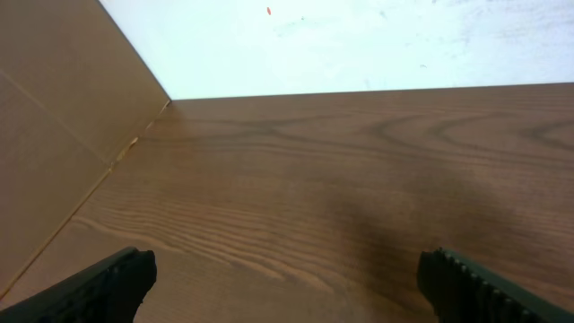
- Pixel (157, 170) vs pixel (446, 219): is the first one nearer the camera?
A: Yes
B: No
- B
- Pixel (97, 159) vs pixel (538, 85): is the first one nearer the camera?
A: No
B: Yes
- A
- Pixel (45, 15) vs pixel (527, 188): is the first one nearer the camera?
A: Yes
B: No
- B
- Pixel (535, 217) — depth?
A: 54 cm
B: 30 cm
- B
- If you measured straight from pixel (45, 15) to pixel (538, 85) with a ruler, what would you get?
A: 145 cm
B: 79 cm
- B
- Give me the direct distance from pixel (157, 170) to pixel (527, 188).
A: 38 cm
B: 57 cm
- B
